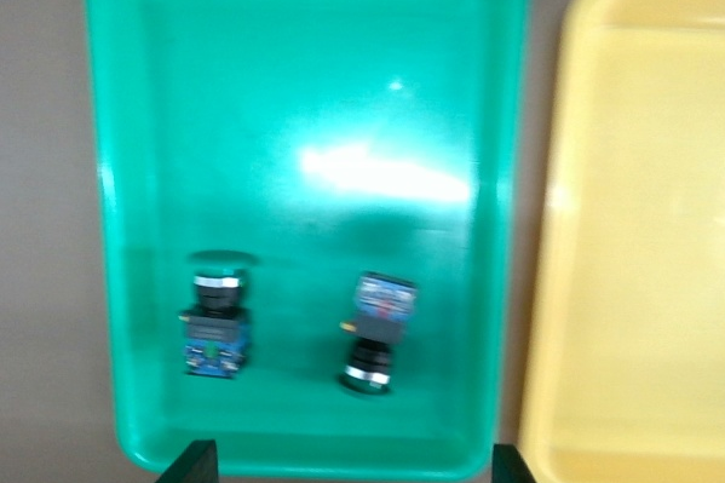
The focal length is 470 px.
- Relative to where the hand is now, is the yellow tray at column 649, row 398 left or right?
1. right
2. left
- 1
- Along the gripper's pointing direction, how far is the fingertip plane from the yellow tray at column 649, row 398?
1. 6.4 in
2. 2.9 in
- 1
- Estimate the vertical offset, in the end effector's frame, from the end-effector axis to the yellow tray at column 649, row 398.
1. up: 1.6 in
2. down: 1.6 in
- 2
